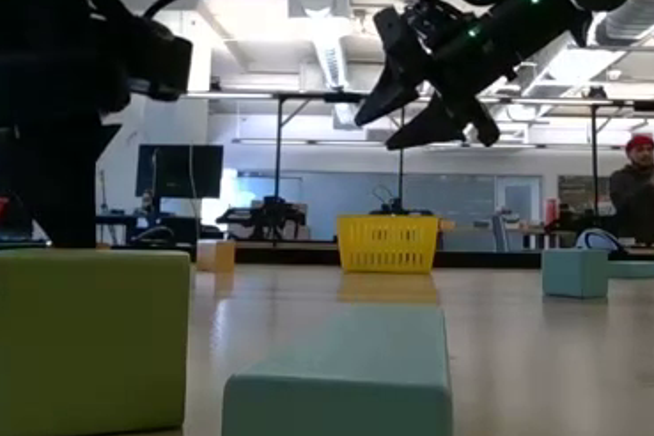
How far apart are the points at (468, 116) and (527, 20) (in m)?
0.127
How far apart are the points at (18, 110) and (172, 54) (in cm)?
11.2
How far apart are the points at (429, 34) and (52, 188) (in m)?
0.367
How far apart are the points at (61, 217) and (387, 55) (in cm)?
27.4
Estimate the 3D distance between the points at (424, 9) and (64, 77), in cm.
37.2
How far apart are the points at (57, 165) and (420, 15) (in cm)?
35.4
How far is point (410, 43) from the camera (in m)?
0.470
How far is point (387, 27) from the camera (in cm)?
48.2
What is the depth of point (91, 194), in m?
0.296
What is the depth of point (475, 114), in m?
0.592
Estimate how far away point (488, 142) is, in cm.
59.1
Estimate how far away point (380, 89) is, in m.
0.542
